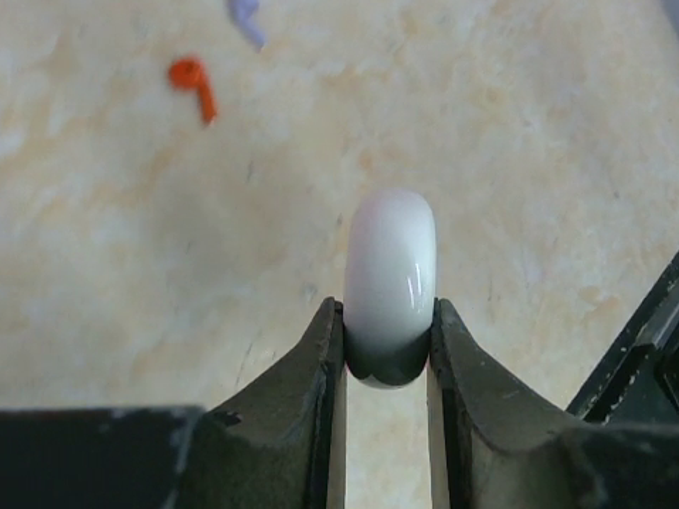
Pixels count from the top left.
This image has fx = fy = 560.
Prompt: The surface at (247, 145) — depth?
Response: 27.6 centimetres

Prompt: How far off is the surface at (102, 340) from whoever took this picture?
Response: 22.5 centimetres

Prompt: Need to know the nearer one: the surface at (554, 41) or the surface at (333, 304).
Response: The surface at (333, 304)

